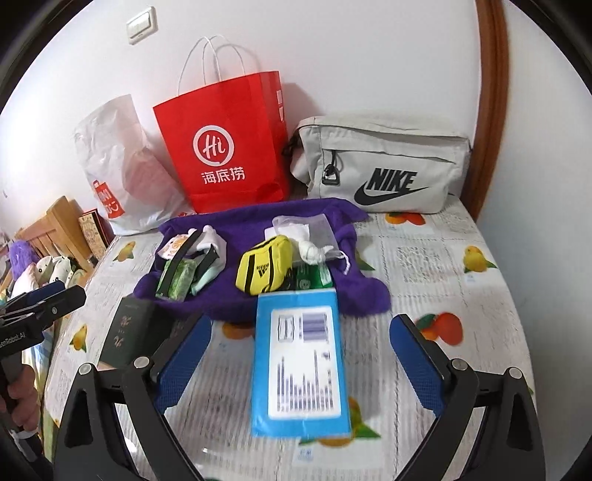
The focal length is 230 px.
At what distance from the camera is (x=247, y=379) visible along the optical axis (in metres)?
0.24

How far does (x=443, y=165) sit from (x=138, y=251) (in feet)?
2.16

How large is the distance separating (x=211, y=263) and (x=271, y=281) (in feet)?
0.37

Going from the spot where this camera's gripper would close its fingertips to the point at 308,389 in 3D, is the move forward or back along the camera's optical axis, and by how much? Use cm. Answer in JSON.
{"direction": "forward", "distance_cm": 4.7}

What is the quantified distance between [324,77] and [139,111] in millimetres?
469

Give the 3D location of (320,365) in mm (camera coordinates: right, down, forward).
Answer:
(18, 105, 191)

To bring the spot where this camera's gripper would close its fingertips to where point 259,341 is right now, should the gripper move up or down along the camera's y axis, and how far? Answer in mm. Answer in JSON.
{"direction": "down", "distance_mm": 54}

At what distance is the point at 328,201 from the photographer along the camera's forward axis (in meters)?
0.40

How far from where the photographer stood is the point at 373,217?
16.63 inches

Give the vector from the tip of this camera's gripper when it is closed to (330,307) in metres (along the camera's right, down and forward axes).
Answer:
(0.030, 0.022, 0.104)

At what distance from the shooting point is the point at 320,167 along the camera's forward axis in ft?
1.31

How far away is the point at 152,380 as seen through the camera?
59 millimetres

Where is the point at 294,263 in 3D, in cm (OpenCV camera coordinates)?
(-0.8, 1.6, 29.6)

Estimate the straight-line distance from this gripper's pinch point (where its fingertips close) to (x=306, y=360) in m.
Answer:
0.09

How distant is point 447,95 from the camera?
1.139 ft

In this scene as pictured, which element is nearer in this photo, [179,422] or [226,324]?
[179,422]

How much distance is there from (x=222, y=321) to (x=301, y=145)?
35.8 centimetres

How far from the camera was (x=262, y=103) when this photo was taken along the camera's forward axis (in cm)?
31.1

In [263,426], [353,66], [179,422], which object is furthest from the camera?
[353,66]

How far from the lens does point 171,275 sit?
1.003ft

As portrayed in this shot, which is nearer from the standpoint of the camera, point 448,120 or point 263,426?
point 263,426

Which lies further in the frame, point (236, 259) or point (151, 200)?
point (151, 200)

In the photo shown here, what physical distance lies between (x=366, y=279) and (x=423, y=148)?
10.54 inches

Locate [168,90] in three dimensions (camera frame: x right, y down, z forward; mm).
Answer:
(-314, -380, 369)

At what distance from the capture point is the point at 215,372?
24.5cm

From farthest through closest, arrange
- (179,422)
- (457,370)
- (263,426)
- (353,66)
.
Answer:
(353,66), (179,422), (263,426), (457,370)

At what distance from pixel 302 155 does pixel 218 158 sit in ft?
0.53
